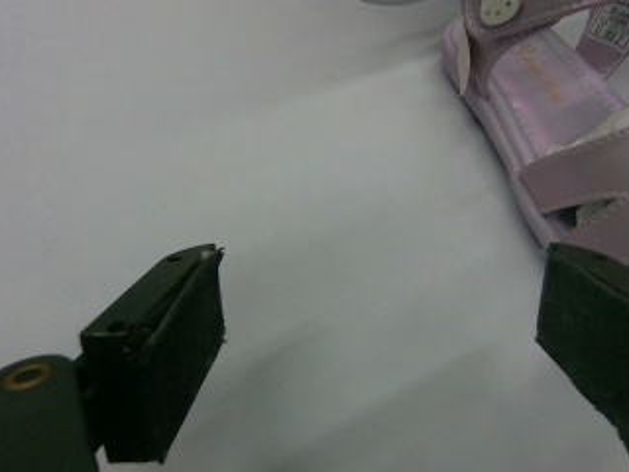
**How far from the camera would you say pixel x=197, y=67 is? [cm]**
20.3 centimetres

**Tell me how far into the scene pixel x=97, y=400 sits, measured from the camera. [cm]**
6.4 centimetres

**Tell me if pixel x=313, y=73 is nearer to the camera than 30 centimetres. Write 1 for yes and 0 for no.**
1

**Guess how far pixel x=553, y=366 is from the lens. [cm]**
11.1 centimetres

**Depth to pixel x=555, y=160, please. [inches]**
4.6 inches

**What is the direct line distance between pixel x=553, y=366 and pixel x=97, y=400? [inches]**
4.3 inches

